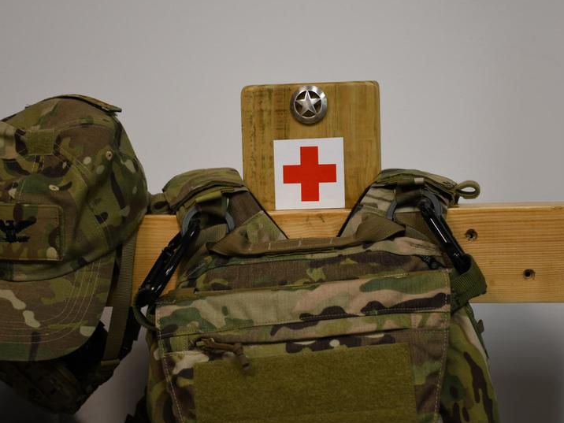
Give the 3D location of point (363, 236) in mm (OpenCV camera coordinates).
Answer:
(84, 26, 601)

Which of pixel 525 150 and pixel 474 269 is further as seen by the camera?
pixel 525 150

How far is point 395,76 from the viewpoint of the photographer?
3.33 feet

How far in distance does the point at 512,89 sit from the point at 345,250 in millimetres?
575

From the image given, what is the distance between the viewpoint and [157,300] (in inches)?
23.0

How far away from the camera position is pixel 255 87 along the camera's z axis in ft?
2.26

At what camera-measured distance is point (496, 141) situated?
1.01 m

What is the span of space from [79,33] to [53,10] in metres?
0.07

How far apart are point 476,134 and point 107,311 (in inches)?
30.1

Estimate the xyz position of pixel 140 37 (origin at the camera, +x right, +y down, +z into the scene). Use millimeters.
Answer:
(-256, -315, 1057)

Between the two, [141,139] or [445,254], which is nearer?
[445,254]

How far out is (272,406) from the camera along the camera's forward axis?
533 millimetres

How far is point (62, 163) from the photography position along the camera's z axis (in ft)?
1.96

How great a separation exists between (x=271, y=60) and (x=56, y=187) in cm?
54

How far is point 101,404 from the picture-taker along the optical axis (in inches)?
45.4

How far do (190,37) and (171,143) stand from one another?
193 mm

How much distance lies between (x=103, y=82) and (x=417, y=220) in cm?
69

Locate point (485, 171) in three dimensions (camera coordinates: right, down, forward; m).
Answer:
(0.35, -0.07, 1.01)

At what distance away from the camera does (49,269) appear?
60cm

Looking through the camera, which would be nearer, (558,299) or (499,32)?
(558,299)

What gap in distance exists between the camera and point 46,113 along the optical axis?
0.64 meters
